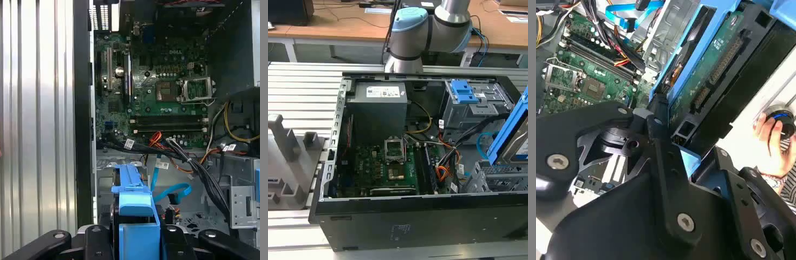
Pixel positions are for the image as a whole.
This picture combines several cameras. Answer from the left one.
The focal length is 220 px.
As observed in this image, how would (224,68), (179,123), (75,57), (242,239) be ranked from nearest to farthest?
(75,57)
(242,239)
(224,68)
(179,123)

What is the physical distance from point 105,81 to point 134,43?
0.339 ft

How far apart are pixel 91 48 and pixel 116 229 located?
0.250 m

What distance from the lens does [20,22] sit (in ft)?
1.498

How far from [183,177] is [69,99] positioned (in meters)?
0.301

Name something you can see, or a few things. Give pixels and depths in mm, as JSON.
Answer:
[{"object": "cage", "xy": [242, 217], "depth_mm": 313}, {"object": "blue carrier", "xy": [134, 208], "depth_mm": 114}]

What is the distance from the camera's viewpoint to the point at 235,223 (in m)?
0.313

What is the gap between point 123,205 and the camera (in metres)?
0.114

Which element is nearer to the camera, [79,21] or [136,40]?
[79,21]

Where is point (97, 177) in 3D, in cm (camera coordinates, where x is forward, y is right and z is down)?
(45.2, -6.9, 10.1)

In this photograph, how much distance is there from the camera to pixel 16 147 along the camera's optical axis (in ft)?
1.466

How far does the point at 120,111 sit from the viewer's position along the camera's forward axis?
17.62 inches

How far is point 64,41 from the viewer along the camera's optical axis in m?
0.463

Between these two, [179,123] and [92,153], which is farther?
[179,123]

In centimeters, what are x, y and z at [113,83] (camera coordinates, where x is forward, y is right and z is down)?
(44.7, -3.6, -9.7)

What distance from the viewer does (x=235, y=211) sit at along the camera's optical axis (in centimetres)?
31.3

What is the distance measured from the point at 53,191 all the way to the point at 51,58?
28.9 cm

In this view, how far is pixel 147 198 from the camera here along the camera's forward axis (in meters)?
0.122
